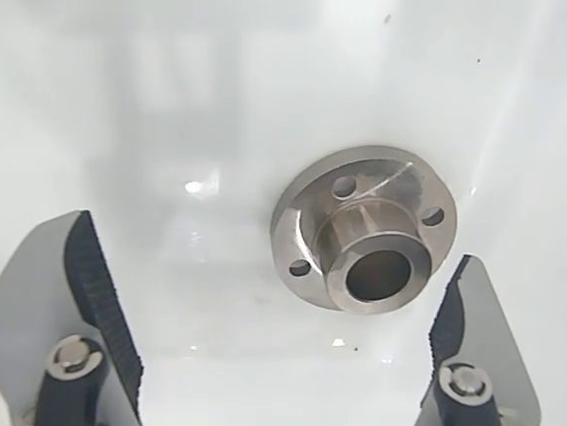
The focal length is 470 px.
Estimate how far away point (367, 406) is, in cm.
20.5
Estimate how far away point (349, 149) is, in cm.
13.1
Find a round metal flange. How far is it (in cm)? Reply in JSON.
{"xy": [363, 227], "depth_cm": 13.2}
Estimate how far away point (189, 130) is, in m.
0.12
